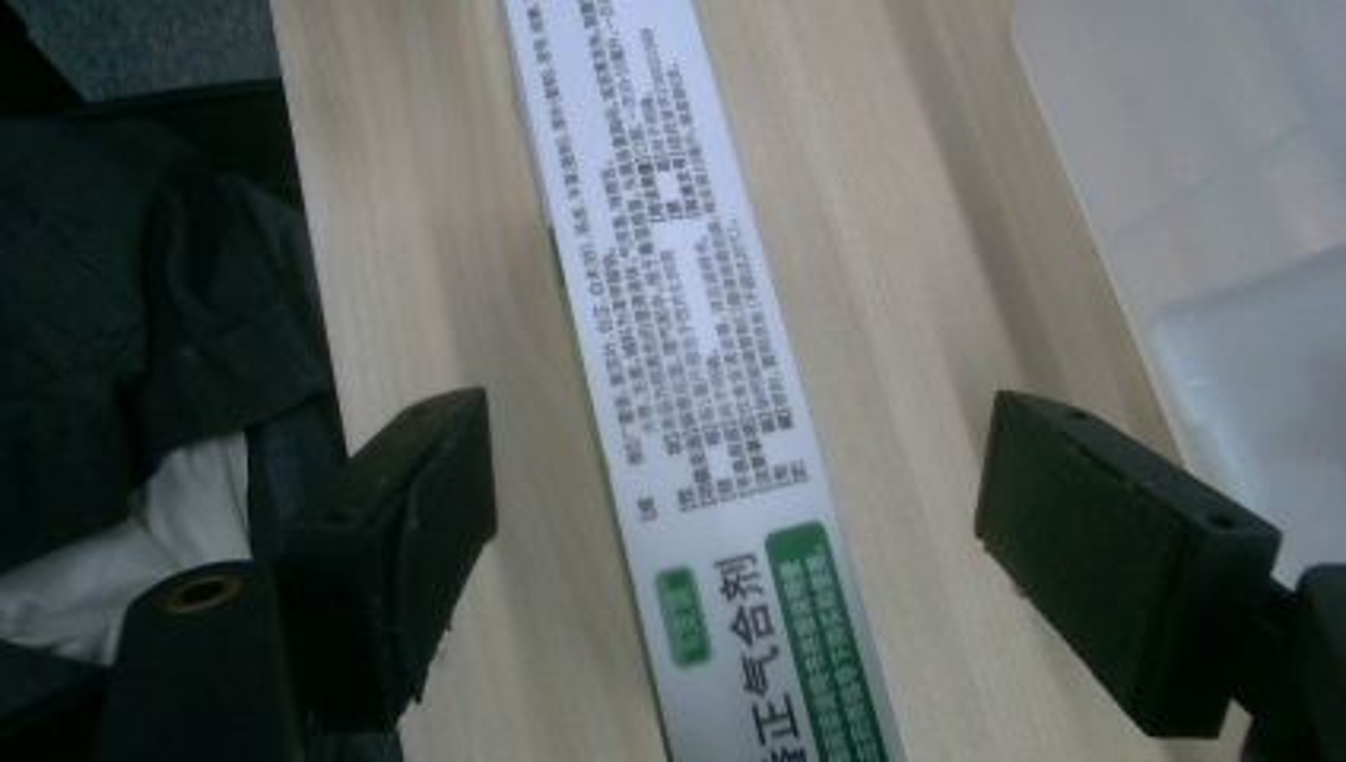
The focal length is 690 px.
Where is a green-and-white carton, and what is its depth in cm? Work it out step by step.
Position in the image: (699, 395)
Opposite edges: (594, 405), (796, 359)
Apparent size = √((796 - 594)² + (405 - 359)²) = 207 px
Actual size ≈ 2.6 cm
Depth = focal length × actual size / apparent size = 690 × 2.6 / 207 = 8.7 cm
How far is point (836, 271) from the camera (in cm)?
19.3
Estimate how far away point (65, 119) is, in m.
0.29
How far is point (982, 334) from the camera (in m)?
0.19
